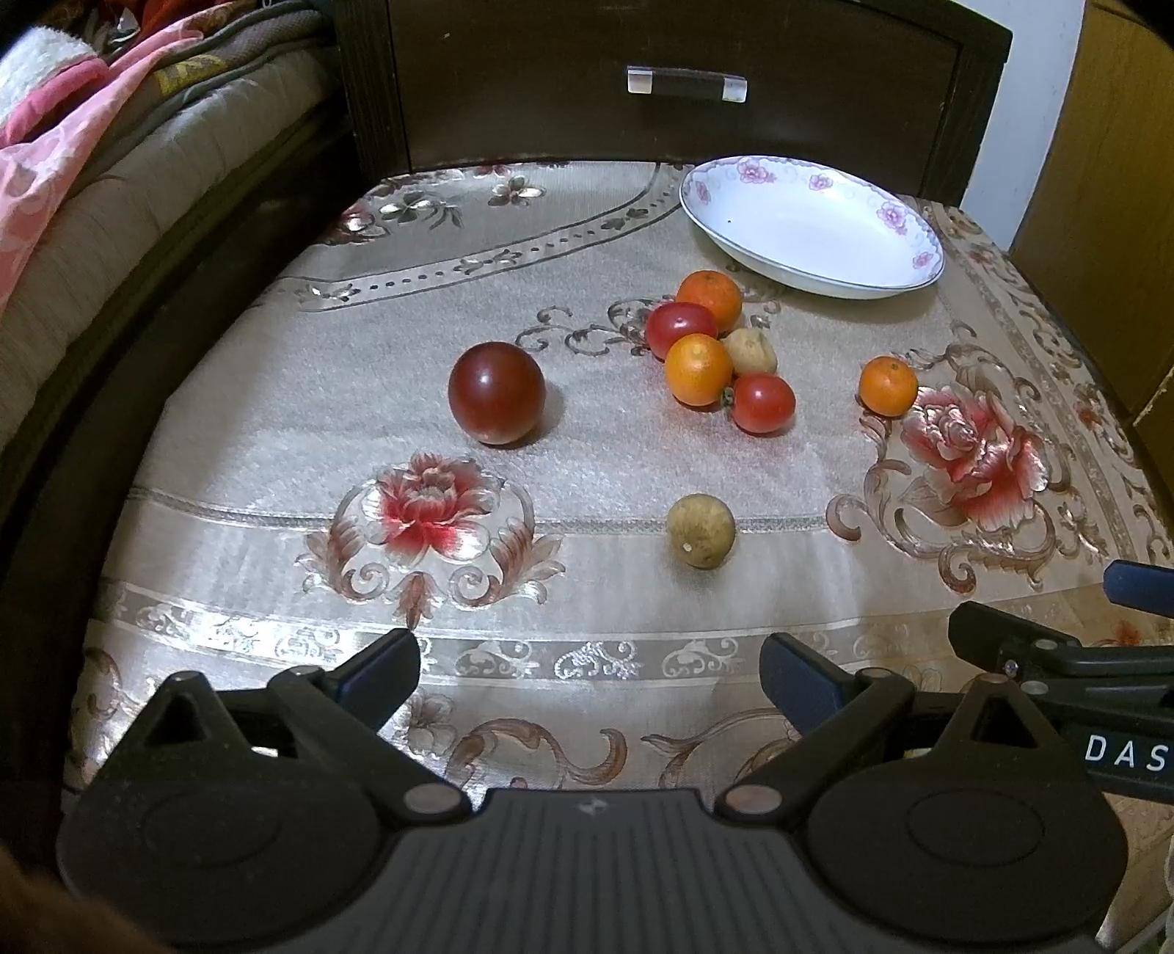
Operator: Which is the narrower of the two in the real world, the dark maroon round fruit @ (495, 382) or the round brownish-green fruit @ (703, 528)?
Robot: The round brownish-green fruit
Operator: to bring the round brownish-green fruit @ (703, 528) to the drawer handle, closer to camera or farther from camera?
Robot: Farther
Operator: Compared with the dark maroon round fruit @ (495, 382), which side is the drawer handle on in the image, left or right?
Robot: Right
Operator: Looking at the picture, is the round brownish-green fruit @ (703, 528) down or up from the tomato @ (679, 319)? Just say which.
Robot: Down
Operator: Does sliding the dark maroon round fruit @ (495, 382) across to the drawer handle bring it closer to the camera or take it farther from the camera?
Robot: Farther
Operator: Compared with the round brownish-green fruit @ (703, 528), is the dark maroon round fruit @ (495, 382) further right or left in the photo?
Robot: Left
